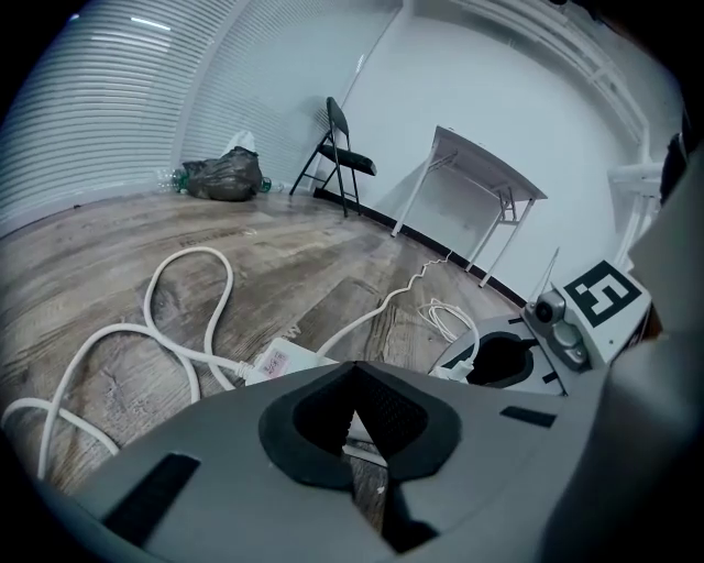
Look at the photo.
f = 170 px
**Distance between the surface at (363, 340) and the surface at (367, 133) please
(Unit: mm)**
1734

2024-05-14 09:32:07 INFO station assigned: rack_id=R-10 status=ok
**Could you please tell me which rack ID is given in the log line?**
R-10

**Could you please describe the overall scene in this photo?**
A wide-angle view shows a room with a wood-look floor, pale walls and horizontal blinds on the left. A dark chair, a light-coloured table and a dark plastic bag stand along the far side, while white cables run across the floor. Grey gripper parts with black inner pads fill the foreground, and a black-and-white square marker is on the right.

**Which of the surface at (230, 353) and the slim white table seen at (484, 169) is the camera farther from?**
slim white table seen at (484, 169)

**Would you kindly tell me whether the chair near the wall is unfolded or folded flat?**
The chair is unfolded and standing upright.

